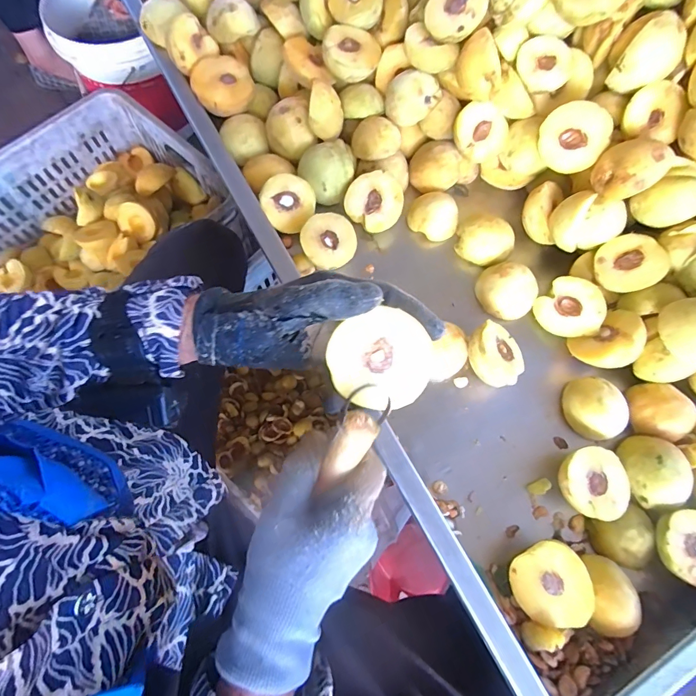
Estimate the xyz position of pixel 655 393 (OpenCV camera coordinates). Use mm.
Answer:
(325, 48, 420)

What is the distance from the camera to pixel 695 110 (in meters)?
0.393

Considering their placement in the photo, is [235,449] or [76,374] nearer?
[76,374]

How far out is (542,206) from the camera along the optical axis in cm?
46.4

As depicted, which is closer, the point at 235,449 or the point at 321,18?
the point at 321,18

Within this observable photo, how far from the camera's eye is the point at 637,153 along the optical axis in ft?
1.293

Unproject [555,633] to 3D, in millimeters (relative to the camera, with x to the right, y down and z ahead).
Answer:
(175, 240, 334)

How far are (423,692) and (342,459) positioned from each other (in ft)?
0.842

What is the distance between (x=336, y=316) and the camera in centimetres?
24.6

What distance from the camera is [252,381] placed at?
0.792 m

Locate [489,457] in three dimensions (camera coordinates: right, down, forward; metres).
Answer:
(0.147, 0.114, 0.411)

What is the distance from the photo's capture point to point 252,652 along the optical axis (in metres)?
0.218

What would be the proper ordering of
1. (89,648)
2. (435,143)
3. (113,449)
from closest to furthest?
1. (89,648)
2. (113,449)
3. (435,143)

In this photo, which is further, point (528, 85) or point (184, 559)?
point (528, 85)

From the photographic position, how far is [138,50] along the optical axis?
79.9 centimetres

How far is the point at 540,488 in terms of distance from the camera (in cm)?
40.1

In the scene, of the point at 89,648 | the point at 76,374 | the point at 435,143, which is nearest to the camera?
the point at 89,648

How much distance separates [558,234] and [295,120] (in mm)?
332

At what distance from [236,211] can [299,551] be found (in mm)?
597

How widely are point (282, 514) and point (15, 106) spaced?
57.16 inches

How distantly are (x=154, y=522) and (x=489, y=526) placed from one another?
1.037 feet

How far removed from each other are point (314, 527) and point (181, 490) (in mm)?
235

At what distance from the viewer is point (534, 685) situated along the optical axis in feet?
1.019
